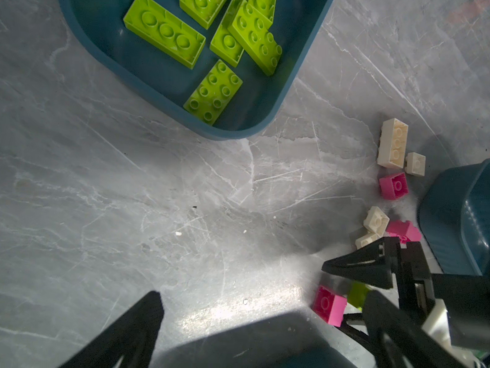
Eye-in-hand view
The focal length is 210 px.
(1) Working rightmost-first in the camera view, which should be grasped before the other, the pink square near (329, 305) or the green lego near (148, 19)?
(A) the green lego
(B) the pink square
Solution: B
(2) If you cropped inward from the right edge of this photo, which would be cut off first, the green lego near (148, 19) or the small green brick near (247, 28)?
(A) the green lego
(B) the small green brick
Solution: B
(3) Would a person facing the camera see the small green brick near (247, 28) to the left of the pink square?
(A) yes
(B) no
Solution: B
